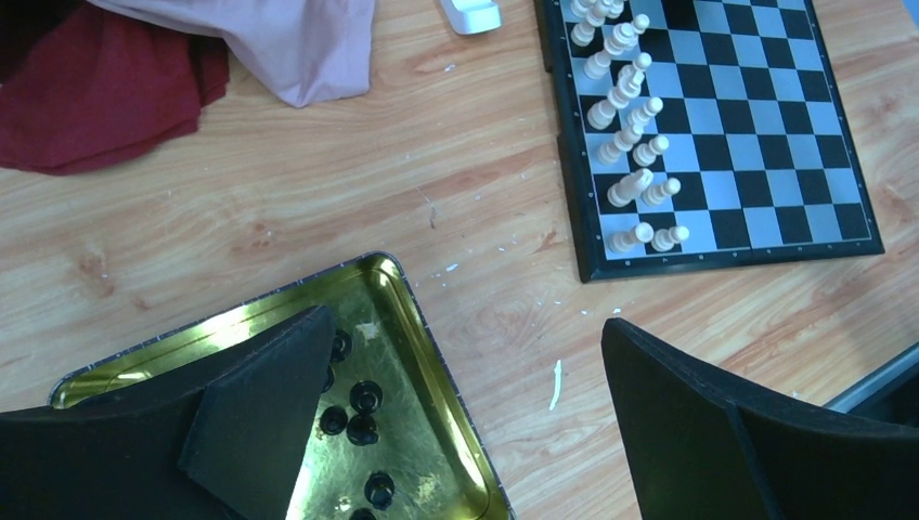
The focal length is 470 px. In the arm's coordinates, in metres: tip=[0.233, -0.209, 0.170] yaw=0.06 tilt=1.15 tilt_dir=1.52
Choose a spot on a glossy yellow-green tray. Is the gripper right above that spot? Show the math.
Glossy yellow-green tray: pixel (429, 452)
Spot straight below the gripper: (409, 356)
Gap right in the image: about 0.016 m
Gap up in the image: about -0.057 m
Image right, in the arm's axes = (cos(yaw), sin(yaw)) = (cos(0.06), sin(0.06)) = (0.998, 0.060)
Image up, in the arm's axes = (-sin(yaw), cos(yaw)) = (-0.060, 0.998)
Move = gap right * image right + gap up * image up = 0.016 * (0.998, 0.060) + (-0.057) * (-0.060, 0.998) = (0.019, -0.056) m
Target = tip + move = (0.233, -0.209) + (0.019, -0.056) = (0.252, -0.265) m
Length of the move = sqrt(0.019^2 + (-0.056)^2) = 0.059 m
Lined up (within 0.02 m)? 0.059 >= 0.02, so no
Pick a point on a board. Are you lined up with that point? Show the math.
Board: pixel (771, 205)
Spot straight below the gripper: (409, 356)
Gap right in the image: about 0.283 m
Gap up in the image: about 0.129 m
Image right, in the arm's axes = (cos(yaw), sin(yaw)) = (cos(0.06), sin(0.06)) = (0.998, 0.060)
Image up, in the arm's axes = (-sin(yaw), cos(yaw)) = (-0.060, 0.998)
Move = gap right * image right + gap up * image up = 0.283 * (0.998, 0.060) + 0.129 * (-0.060, 0.998) = (0.275, 0.146) m
Target = tip + move = (0.233, -0.209) + (0.275, 0.146) = (0.508, -0.063) m
Length of the move = sqrt(0.275^2 + 0.146^2) = 0.311 m
Lined up (within 0.02 m)? 0.311 >= 0.02, so no
